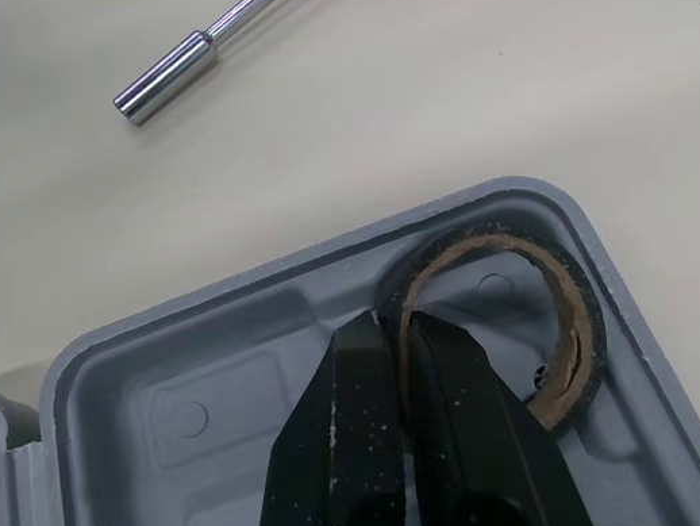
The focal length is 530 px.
The actual distance between the brown tape roll at (x=572, y=323) and the spot at pixel (x=649, y=395) is close to 1.8 centimetres.
The camera is separated from the spot at pixel (x=177, y=156) by 15.2 centimetres.
Compared with the brown tape roll at (x=572, y=323), the spot at pixel (x=262, y=64) is farther from the lens by 6.3 centimetres.
The distance between the camera and the spot at pixel (x=600, y=482) comes out to 9.4 centimetres.
Measured from the camera, the spot at pixel (x=558, y=353) is 9.7 centimetres away.
The range from the camera to the spot at pixel (x=342, y=340) is 8.4 centimetres.
The segment joining the spot at pixel (x=262, y=64) and the spot at pixel (x=342, y=340) has a length of 10.5 centimetres.
The photo places the spot at pixel (x=61, y=360) at a depth of 11.2 centimetres.
